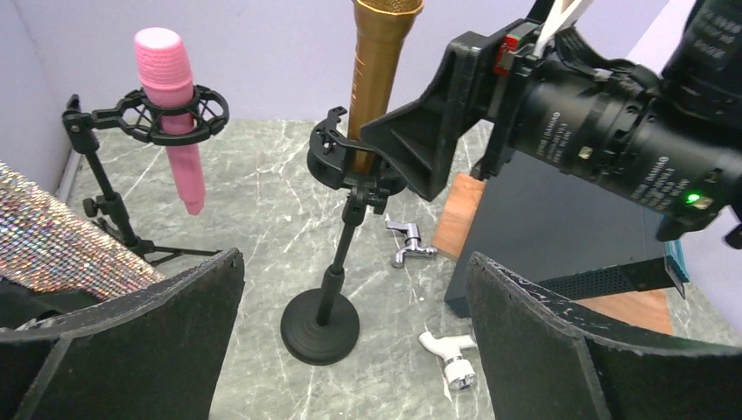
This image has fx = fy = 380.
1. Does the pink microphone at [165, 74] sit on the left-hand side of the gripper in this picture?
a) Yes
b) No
a)
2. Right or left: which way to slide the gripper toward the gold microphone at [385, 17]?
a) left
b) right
b)
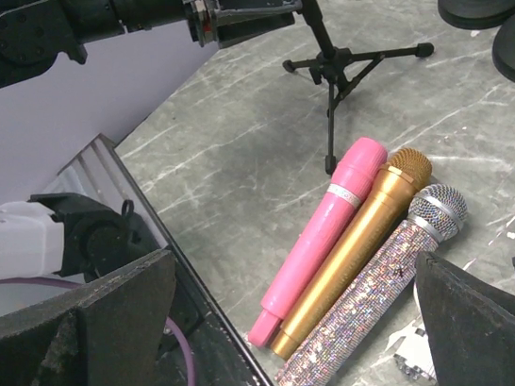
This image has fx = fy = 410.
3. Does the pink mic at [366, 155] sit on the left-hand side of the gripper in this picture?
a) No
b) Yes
a)
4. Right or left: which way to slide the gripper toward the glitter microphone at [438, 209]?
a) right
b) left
a)
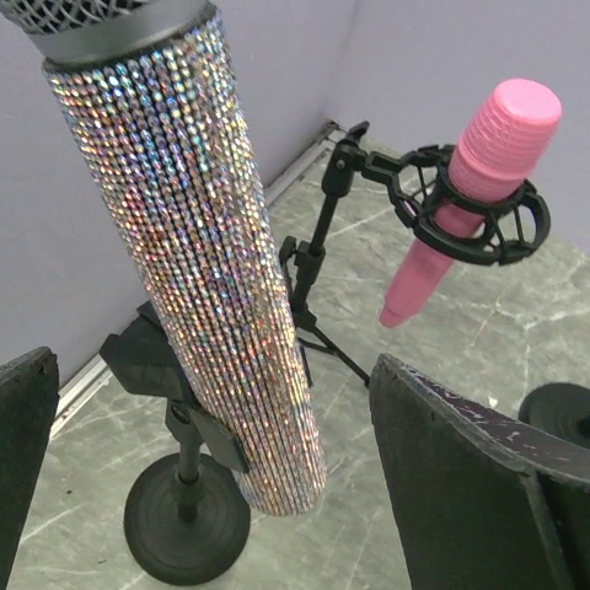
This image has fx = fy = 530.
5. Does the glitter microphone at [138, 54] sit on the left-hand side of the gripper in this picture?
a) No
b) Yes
b)
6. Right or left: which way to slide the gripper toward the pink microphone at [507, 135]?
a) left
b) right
b)
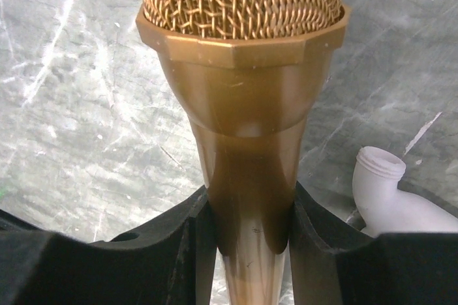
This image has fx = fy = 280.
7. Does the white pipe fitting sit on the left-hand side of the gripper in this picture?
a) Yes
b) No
b)
